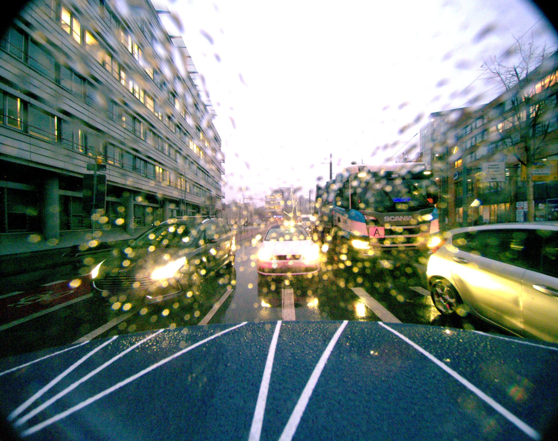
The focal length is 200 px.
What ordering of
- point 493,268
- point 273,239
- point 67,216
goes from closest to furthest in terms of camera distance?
point 493,268
point 273,239
point 67,216

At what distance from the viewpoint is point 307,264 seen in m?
5.06

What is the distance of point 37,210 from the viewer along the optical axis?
10759mm

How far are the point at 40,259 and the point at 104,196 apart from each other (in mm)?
3885

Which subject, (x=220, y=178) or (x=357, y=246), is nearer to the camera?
(x=357, y=246)

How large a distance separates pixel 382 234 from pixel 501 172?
25.4m

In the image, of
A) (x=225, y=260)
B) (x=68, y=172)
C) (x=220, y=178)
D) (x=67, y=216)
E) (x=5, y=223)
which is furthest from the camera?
(x=220, y=178)

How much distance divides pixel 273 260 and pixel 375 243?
262cm

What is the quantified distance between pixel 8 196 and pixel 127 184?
245 inches

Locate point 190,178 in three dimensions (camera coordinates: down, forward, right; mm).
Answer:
(-6330, 28278, -12885)

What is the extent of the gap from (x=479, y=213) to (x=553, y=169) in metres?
24.2

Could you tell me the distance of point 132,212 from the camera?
661 inches

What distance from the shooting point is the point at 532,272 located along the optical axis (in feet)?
8.89

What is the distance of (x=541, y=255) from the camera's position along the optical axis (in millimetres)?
1967

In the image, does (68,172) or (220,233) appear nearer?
(220,233)

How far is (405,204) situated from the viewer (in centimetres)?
609

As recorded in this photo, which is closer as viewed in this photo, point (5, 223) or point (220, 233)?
point (220, 233)

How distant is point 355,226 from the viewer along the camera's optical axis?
512cm

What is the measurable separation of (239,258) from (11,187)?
11476 mm

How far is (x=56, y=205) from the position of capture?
10757 mm

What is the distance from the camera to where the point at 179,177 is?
24.8m

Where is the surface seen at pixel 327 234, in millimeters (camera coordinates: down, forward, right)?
(548, 8819, 2113)

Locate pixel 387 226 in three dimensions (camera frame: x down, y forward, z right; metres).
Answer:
(0.10, 5.01, 2.75)
